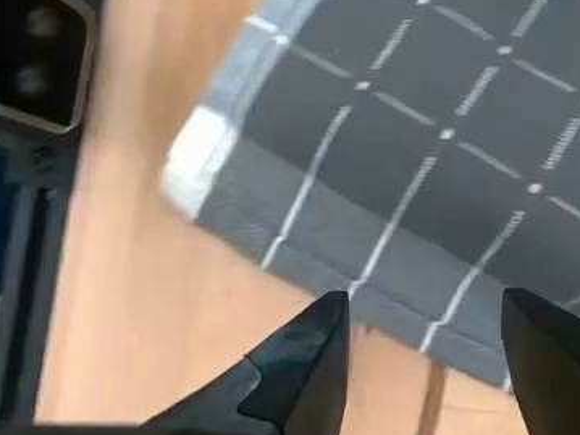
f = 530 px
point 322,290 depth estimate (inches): 7.1
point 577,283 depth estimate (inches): 6.6
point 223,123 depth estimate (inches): 7.4
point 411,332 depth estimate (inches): 6.9
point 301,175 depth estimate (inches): 7.3
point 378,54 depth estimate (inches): 7.1
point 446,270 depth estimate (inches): 6.9
